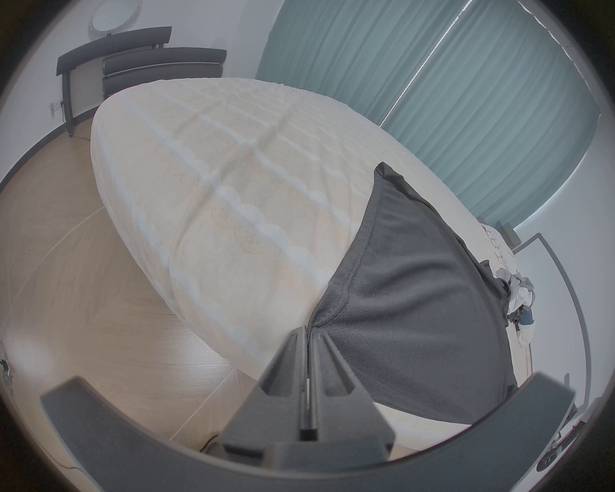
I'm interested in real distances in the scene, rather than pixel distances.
Operator: I want to know how far the spot at (310, 210) is from the spot at (209, 185). Answer in a sentence.
Robot: Measured in 3D, the distance from the spot at (310, 210) to the spot at (209, 185) is 99 millimeters.
Operator: I want to know how far the spot at (241, 323) is from the spot at (416, 289). Answer in a sentence.
Robot: Measured in 3D, the distance from the spot at (241, 323) to the spot at (416, 289) is 167 millimeters.
Operator: I want to know how far the spot at (232, 383) is from the spot at (323, 312). Answer in a sentence.
Robot: Measured in 3D, the distance from the spot at (232, 383) to the spot at (323, 312) is 456 millimeters.
Operator: What's the camera depth reading for the spot at (209, 185)? Answer in a sentence.
Robot: The distance between the lens and the spot at (209, 185) is 130 millimeters.
Operator: What depth would a depth sensor at the camera report for the spot at (241, 323)? Answer in a sentence.
Robot: The spot at (241, 323) is at a depth of 100 millimeters.
Operator: Would you say the spot at (276, 290) sits under 60 millimeters away from the camera? (Y/N)
Robot: N.
Operator: Which one is more in the foreground, the spot at (323, 312) or the spot at (416, 289)? Answer in a sentence.
Robot: When the spot at (323, 312) and the spot at (416, 289) are compared by distance to the camera, the closer is the spot at (323, 312).
Operator: The spot at (310, 210): less than 200 millimeters from camera? (Y/N)
Robot: Y.
